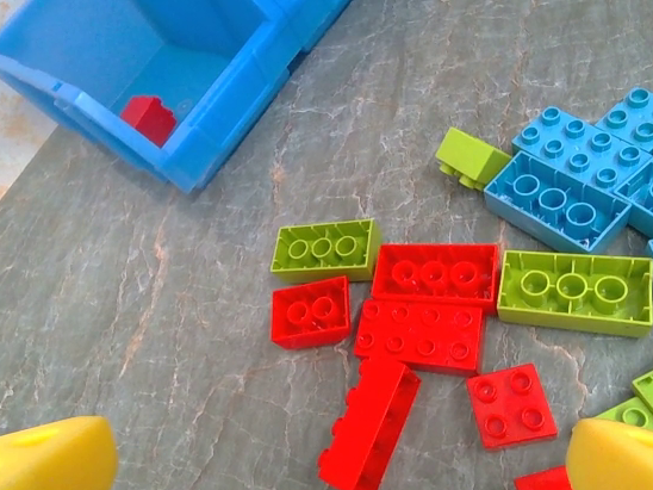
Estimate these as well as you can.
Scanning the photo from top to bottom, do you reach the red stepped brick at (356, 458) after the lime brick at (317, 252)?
yes
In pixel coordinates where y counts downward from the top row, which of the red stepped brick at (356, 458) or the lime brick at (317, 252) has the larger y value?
the red stepped brick
